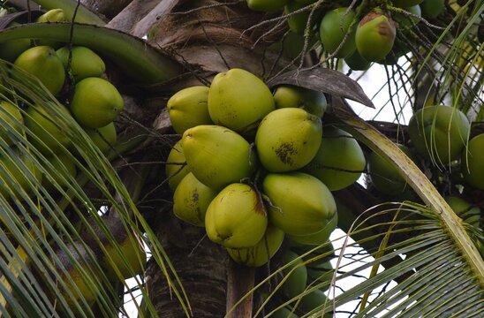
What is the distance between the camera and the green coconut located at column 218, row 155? 12.0 ft
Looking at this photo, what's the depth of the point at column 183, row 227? 13.6 ft
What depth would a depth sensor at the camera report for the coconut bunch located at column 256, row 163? 12.3 ft
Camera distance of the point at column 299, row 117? 12.0 ft
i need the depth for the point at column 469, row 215 13.5 ft
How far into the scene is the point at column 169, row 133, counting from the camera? 13.6 ft
